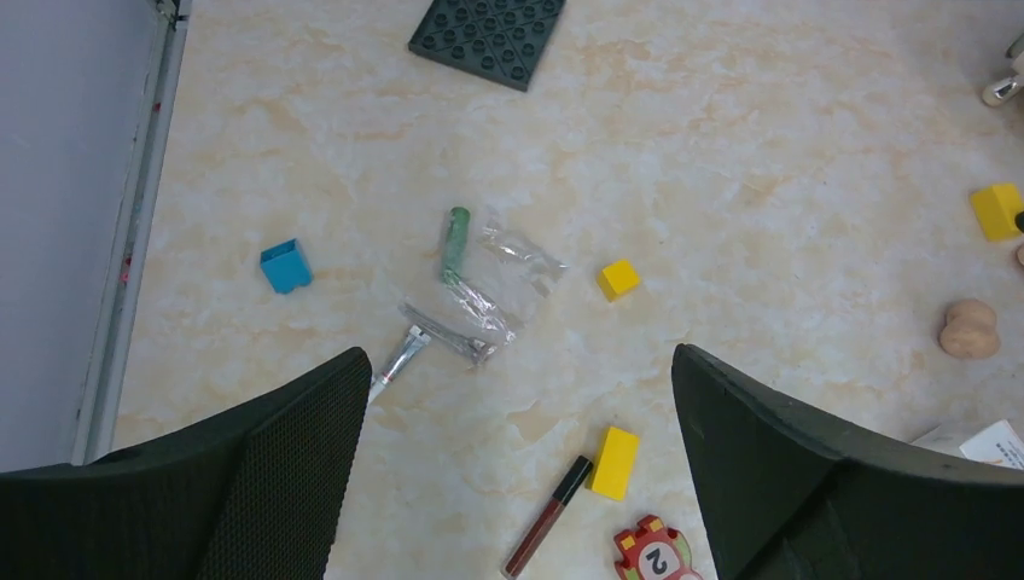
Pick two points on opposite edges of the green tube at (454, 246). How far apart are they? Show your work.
Physical size ≈ 7.0 cm
Endpoints: (448, 283), (461, 207)
Size in the image = √((461 − 448)² + (283 − 207)²) = 77 px
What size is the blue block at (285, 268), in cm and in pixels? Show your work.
Physical size ≈ 3.7 cm
Endpoints: (276, 246), (293, 288)
Size in the image = √((293 − 276)² + (288 − 246)²) = 45 px
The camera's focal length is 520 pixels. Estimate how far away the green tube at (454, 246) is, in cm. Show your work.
Depth = focal length × physical size ÷ size in the image = 520 × 7.0 ÷ 77 = 47.3 cm
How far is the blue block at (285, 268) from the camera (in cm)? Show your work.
Depth = focal length × physical size ÷ size in the image = 520 × 3.7 ÷ 45 = 42.8 cm
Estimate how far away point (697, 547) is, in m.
0.40
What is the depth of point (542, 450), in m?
0.42
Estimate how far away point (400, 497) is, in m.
0.40
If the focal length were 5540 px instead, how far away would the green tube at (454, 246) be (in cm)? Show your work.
Depth = focal length × physical size ÷ size in the image = 5540 × 7.0 ÷ 77 = 503.6 cm
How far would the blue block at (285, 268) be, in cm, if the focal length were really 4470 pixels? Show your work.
Depth = focal length × physical size ÷ size in the image = 4470 × 3.7 ÷ 45 = 367.5 cm
